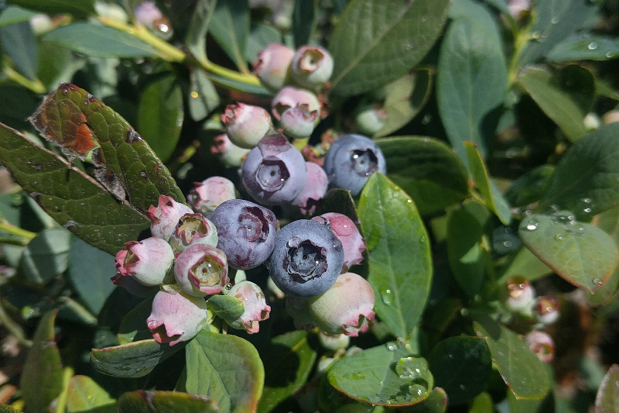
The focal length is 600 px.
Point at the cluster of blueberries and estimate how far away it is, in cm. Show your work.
Pixel: (254, 225)
Opposite edges: (172, 344), (330, 58)
Apparent span = √((330 − 172)² + (344 − 58)²) = 327 px
Actual span ≈ 6.6 cm
Distance = focal length × actual span / apparent span = 600 × 6.6 / 327 = 12.1 cm
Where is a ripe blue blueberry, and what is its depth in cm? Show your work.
Pixel: (306, 259)
Opposite edges: (292, 294), (319, 222)
Apparent span = √((319 − 292)² + (294 − 222)²) = 77 px
Actual span ≈ 1.5 cm
Distance = focal length × actual span / apparent span = 600 × 1.5 / 77 = 11.7 cm
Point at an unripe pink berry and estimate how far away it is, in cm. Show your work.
Pixel: (344, 306)
Opposite edges: (316, 325), (371, 287)
Apparent span = √((371 − 316)² + (325 − 287)²) = 67 px
Actual span ≈ 1.4 cm
Distance = focal length × actual span / apparent span = 600 × 1.4 / 67 = 12.5 cm
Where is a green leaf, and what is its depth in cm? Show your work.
Pixel: (395, 253)
Opposite edges: (381, 174), (408, 335)
Apparent span = √((408 − 381)² + (335 − 174)²) = 163 px
Actual span ≈ 3.9 cm
Distance = focal length × actual span / apparent span = 600 × 3.9 / 163 = 14.4 cm
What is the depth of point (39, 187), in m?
0.12
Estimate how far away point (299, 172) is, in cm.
13.0
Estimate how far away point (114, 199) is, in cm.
12.6
